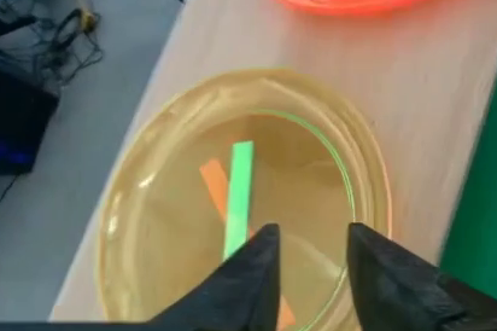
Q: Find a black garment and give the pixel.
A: Not in the image
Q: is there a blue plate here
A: Nope
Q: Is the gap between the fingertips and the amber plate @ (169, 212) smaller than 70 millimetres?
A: Nope
